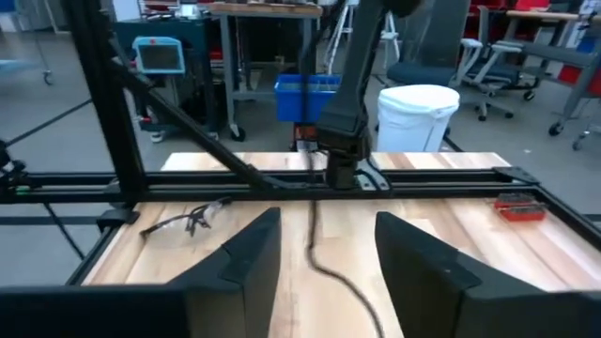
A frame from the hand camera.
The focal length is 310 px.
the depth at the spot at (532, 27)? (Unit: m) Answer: 3.359
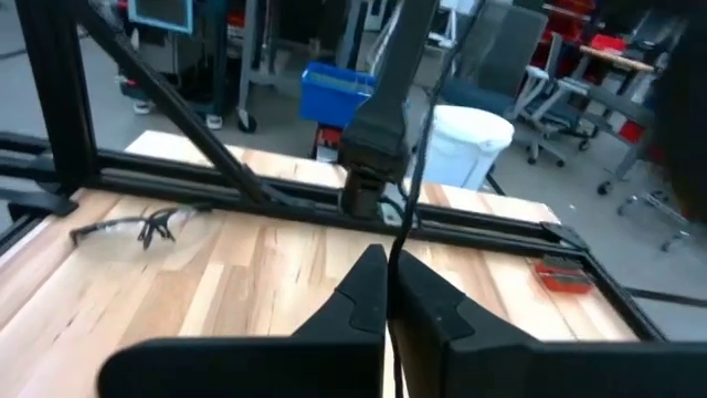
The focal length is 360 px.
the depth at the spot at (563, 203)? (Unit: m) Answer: 2.622
